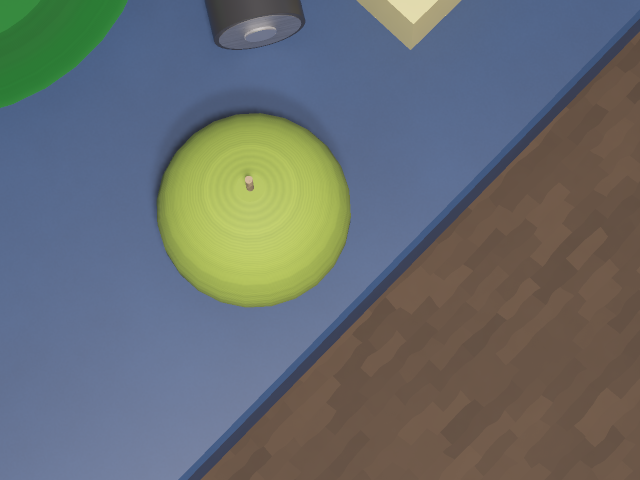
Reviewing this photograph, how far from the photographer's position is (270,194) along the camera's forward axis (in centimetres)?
63.2

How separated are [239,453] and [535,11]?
0.913m

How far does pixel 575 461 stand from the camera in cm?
157.0

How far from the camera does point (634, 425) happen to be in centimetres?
157.6

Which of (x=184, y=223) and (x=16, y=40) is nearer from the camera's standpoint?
(x=184, y=223)

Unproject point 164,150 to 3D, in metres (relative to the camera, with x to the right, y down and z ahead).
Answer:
(-0.055, -0.032, 0.698)

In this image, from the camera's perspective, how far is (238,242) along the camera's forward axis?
632mm

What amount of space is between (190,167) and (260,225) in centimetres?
3.1

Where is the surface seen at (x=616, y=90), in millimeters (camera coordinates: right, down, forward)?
(247, -125, 1641)

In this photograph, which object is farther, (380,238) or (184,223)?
(380,238)

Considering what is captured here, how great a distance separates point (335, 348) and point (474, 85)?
903 mm

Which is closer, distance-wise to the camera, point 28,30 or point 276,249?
point 276,249

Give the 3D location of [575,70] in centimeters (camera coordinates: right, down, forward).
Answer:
(9.1, -6.1, 70.4)

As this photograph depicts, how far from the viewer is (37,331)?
2.243 feet

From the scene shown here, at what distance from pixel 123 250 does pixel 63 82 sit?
6.6 cm

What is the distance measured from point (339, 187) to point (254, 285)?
43mm

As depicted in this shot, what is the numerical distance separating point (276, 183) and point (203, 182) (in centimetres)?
2.4

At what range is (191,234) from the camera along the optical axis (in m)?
0.638

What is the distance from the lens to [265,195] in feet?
2.074

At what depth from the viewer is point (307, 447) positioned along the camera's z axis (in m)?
1.575

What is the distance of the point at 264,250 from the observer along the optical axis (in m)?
0.633
